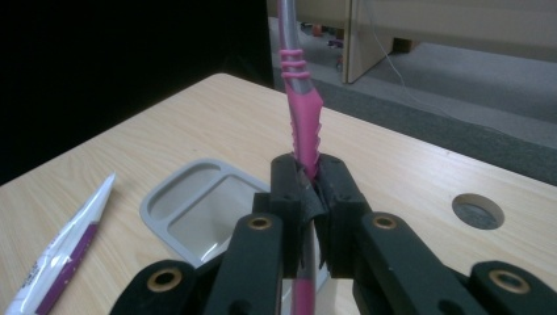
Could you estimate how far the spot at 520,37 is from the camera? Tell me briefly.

Looks like 1222 millimeters.

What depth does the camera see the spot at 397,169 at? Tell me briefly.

The camera is 371 millimeters from the spot at 397,169.

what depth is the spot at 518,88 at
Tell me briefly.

I'd estimate 1688 millimeters.

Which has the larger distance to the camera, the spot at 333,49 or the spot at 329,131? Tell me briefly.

The spot at 333,49, it's more distant.

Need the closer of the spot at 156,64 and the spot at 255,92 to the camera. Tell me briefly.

That would be the spot at 255,92.

